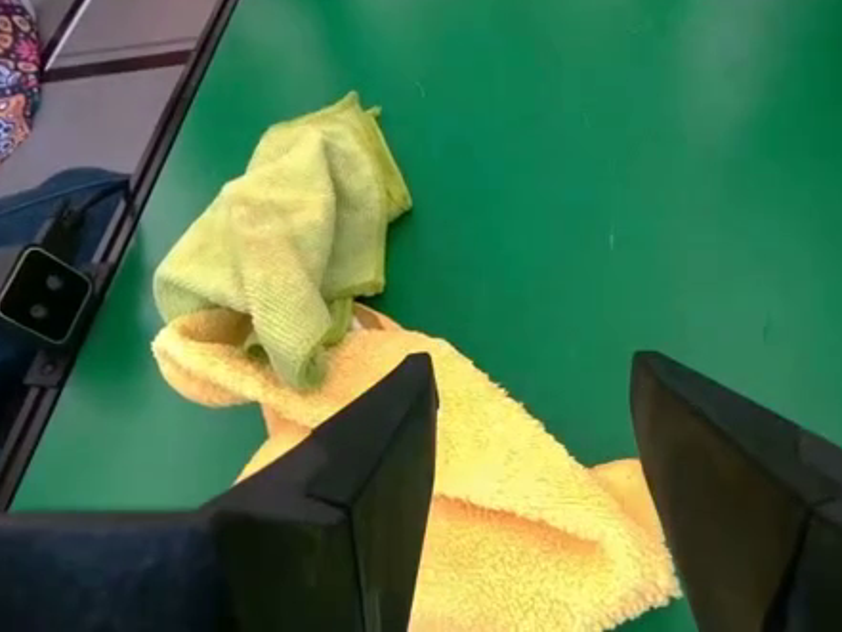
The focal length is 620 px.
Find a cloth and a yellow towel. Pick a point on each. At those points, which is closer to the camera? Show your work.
Cloth: pixel (275, 258), depth: about 24.6 cm
Yellow towel: pixel (543, 545), depth: about 21.7 cm
Depths: 21.7 < 24.6
Closer to the camera: yellow towel
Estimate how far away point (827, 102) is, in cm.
32.3
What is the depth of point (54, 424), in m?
0.334
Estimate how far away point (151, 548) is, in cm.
3.4
